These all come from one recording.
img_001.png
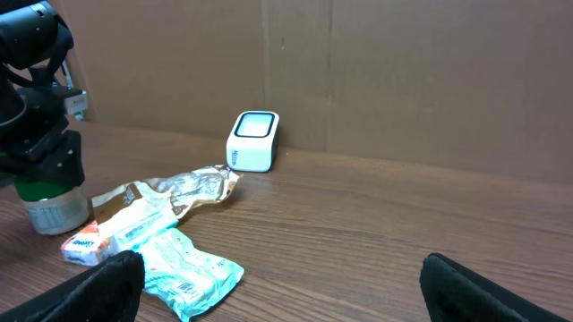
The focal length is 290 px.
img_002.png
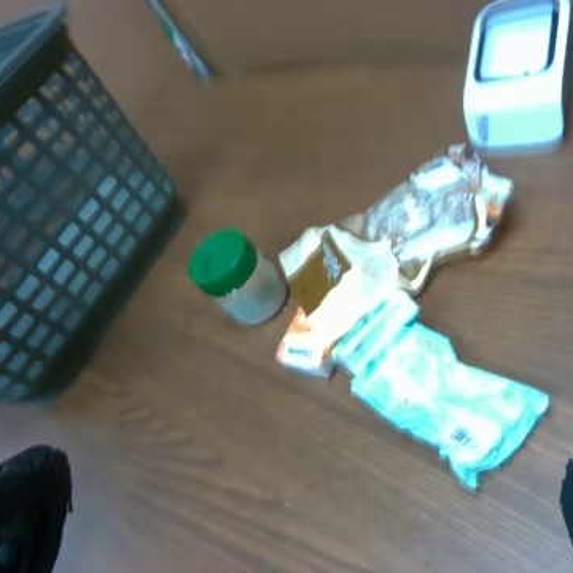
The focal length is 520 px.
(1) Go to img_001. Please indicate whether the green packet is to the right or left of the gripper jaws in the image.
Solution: Left.
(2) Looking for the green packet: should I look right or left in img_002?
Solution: Right.
